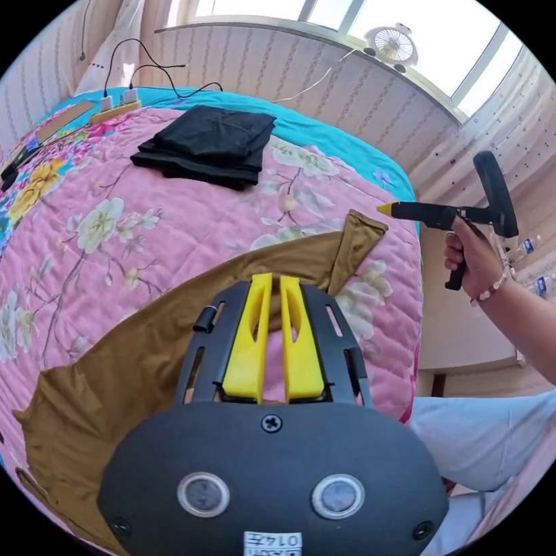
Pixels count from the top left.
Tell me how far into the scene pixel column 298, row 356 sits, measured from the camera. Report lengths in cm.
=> 7.3 cm, roughly.
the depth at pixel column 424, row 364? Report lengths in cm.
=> 91.0 cm, roughly.
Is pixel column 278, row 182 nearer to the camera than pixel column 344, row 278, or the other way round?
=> Pretty sure it's pixel column 344, row 278.
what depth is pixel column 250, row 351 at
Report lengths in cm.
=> Its depth is about 7.4 cm.
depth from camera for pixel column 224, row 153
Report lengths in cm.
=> 29.6 cm.
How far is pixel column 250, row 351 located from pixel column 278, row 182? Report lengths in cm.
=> 32.7 cm
